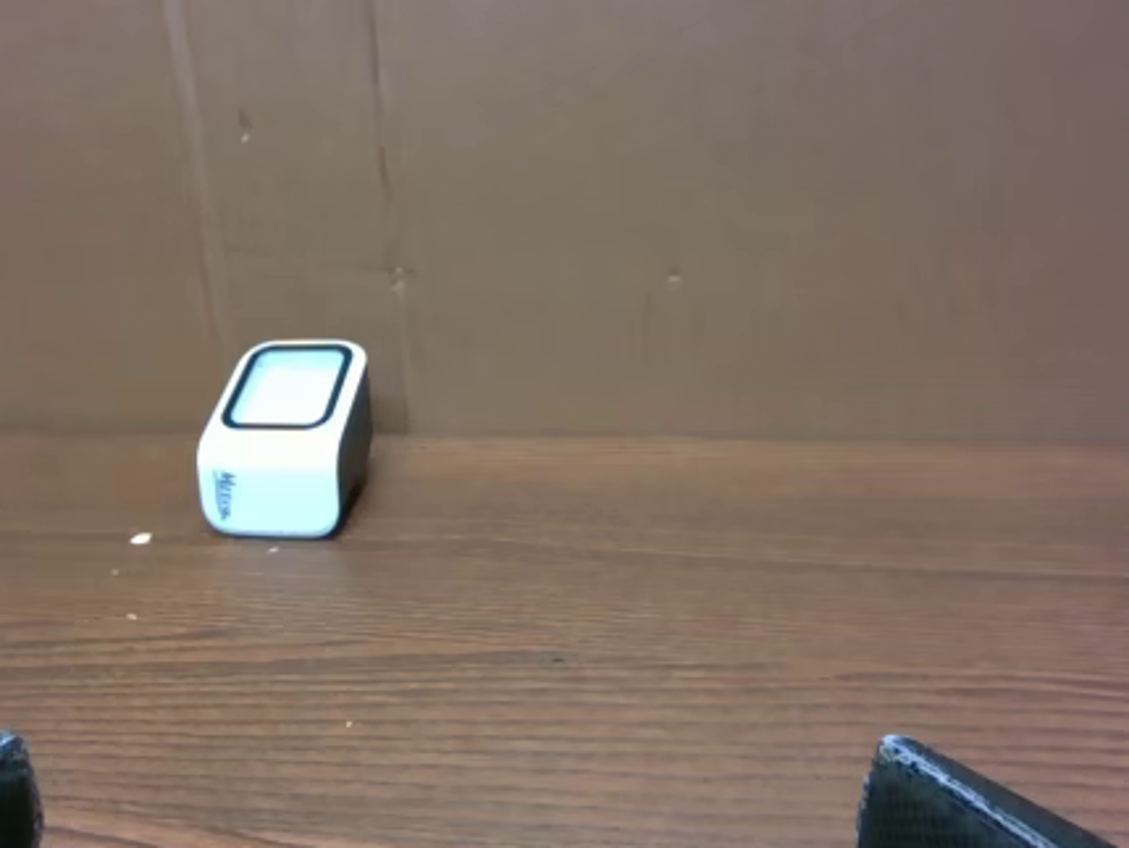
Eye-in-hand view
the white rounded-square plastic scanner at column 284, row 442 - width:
10.5 cm
